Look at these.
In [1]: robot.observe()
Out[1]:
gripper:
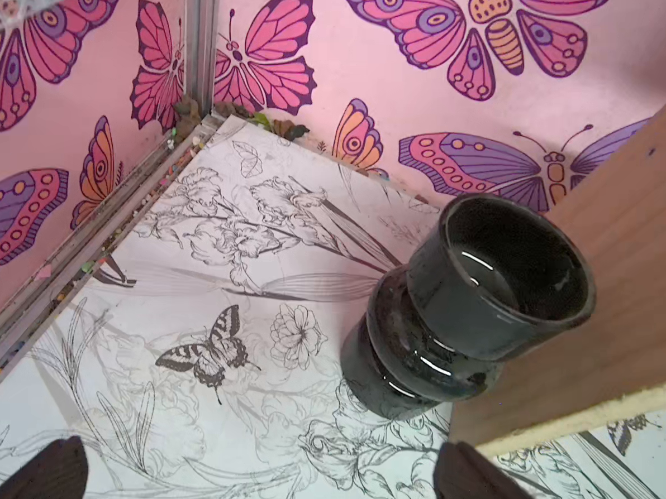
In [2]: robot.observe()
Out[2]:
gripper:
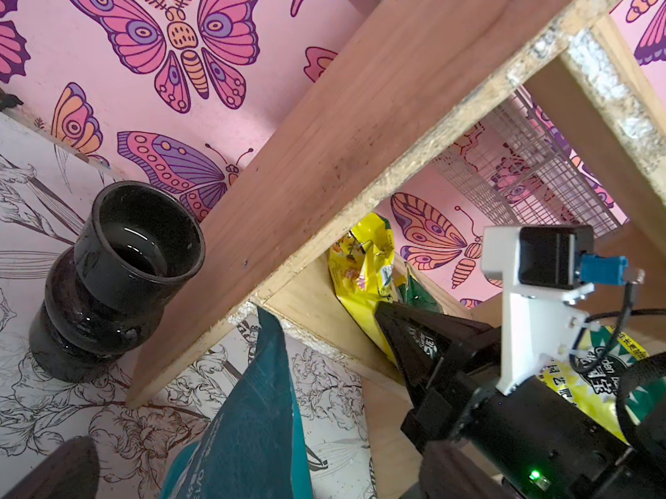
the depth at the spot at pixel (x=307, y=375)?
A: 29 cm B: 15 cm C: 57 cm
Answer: C
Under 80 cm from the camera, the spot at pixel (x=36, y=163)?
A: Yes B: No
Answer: A
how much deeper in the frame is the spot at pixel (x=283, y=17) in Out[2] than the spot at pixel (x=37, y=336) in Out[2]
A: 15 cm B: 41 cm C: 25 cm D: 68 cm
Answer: A
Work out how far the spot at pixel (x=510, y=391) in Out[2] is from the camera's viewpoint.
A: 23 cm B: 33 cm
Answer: A
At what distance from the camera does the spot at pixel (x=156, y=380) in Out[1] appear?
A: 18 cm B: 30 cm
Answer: B
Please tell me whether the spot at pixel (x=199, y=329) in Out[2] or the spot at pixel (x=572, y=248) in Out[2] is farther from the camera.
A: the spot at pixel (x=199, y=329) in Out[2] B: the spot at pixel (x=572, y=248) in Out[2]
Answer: A
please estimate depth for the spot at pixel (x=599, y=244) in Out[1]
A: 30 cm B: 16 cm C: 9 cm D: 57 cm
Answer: A
